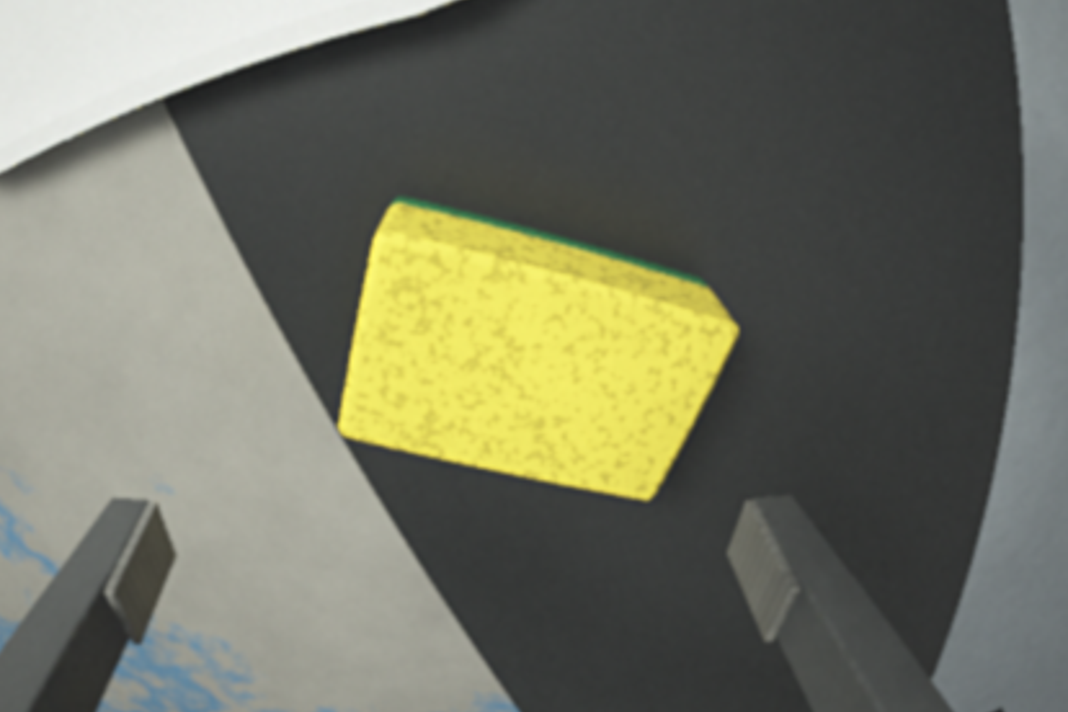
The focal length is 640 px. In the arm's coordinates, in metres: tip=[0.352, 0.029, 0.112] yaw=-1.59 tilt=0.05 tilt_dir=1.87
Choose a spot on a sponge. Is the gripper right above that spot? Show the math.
Sponge: at (530, 352)
Going straight down, the gripper lands at: (463, 368)
Gap right in the image: about 0.016 m
Gap up in the image: about 0.005 m
Image right, in the arm's axes = (cos(yaw), sin(yaw)) = (cos(-1.59), sin(-1.59)) = (-0.019, -1.000)
Image up, in the arm's axes = (-sin(yaw), cos(yaw)) = (1.000, -0.019)
Move = gap right * image right + gap up * image up = 0.016 * (-0.019, -1.000) + 0.005 * (1.000, -0.019) = (0.005, -0.016) m
Goal = tip + move = (0.352, 0.029) + (0.005, -0.016) = (0.357, 0.013) m
Distance to move = sqrt(0.005^2 + (-0.016)^2) = 0.017 m
Lined up (within 0.02 m)? 0.017 < 0.02, so yes
